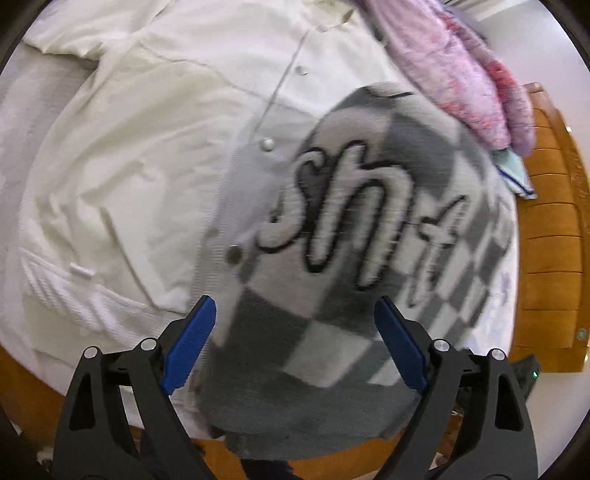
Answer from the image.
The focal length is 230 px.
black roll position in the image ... Not in the image
the smooth cream jacket at 148,148 camera range ... 0.137 metres
